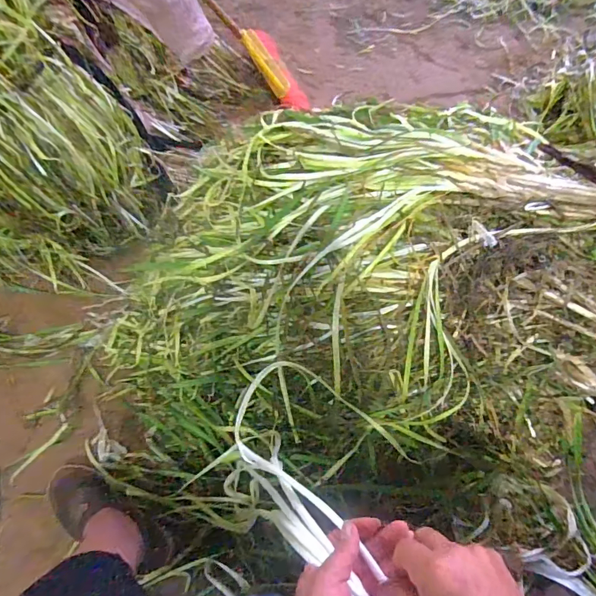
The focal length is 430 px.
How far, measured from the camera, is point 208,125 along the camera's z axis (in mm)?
1299

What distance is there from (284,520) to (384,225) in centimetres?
37.0

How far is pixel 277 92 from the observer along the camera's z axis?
1.185m

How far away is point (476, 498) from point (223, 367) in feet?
1.395

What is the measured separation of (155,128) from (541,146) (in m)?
0.936

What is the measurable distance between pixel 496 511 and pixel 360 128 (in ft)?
1.942

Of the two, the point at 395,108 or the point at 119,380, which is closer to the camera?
the point at 395,108

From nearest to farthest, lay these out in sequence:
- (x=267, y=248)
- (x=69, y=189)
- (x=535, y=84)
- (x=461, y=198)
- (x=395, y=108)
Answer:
(x=461, y=198) → (x=267, y=248) → (x=395, y=108) → (x=69, y=189) → (x=535, y=84)

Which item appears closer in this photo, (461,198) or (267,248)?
(461,198)

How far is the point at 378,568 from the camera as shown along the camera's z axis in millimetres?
352

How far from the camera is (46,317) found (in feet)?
3.517

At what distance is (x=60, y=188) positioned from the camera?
0.862 metres

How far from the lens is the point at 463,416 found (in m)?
0.586

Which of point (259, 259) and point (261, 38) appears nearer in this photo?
point (259, 259)

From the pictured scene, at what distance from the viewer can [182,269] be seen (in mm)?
695

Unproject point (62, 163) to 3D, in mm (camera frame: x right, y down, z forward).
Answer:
(-405, -229, 833)

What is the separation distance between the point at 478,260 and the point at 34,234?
0.861m

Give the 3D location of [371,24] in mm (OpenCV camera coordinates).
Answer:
(257, -897, 1477)

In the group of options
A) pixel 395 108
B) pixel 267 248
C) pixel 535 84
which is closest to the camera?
pixel 267 248

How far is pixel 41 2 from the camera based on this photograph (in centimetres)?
79.1

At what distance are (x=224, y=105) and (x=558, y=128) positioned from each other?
0.905 m

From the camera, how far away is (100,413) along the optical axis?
83.2 centimetres

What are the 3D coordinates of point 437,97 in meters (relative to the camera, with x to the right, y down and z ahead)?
(0.407, -0.566, 1.228)
